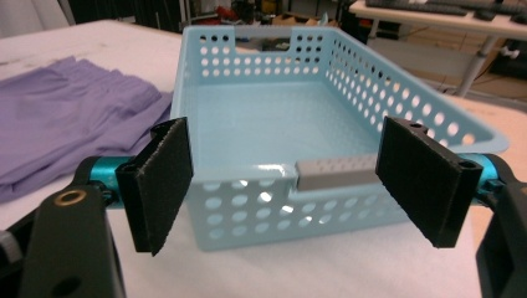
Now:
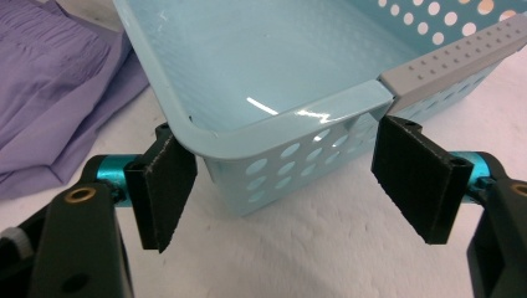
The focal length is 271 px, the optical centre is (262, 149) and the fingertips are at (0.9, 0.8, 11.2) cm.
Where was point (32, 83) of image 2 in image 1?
[115, 106]
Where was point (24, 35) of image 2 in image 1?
[103, 84]
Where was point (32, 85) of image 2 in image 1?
[115, 107]
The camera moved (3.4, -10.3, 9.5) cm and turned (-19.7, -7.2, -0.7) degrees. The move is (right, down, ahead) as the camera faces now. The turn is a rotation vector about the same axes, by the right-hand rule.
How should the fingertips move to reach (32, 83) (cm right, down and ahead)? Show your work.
Same point in image 1: (115, 106)
Lens distortion: small
With the camera's turn undone = (115, 106) rotated by (19.7, 7.2, 0.7) degrees = (143, 5)
Parallax in x = 143 - 32 = 111 px
Pixels from centre = 143 - 262 = -119 px
Depth = (focal length * move right - pixels from centre * move ahead) / parallax = (271 * 3.4 - (-119) * 9.5) / 111 = (921.4 - (-1130.5)) / 111 = 2051.9 / 111 = 18.5 cm
Right of the camera ~ -15.9 cm
Down from the camera ~ -4.6 cm
Offset = (right, down, depth) - fingertips = (-15.9, -4.6, 18.5) - (0.9, 0.8, 11.2) = (-16.8, -5.4, 7.3) cm
Would closing now pinch that exact spot? no
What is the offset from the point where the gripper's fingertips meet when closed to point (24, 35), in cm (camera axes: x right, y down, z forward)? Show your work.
Same point in image 1: (103, 84)
Lens distortion: small
With the camera's turn undone = (103, 84) rotated by (19.7, 7.2, 0.7) degrees = (127, -21)
Parallax in x = 127 - 24 = 103 px
Pixels from centre = 127 - 262 = -135 px
Depth = (focal length * move right - pixels from centre * move ahead) / parallax = (271 * 3.4 - (-135) * 9.5) / 103 = (921.4 - (-1282.5)) / 103 = 2203.9 / 103 = 21.4 cm
Right of the camera ~ -19.0 cm
Down from the camera ~ -9.1 cm
Offset = (right, down, depth) - fingertips = (-19.0, -9.1, 21.4) - (0.9, 0.8, 11.2) = (-19.9, -9.9, 10.2) cm
Would closing now pinch that exact spot? no
